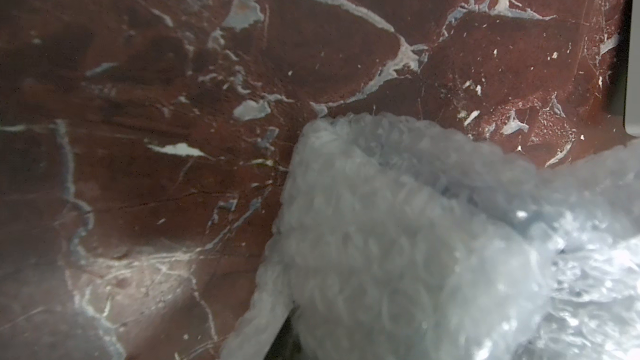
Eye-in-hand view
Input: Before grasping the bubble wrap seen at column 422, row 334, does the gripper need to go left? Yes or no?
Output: no
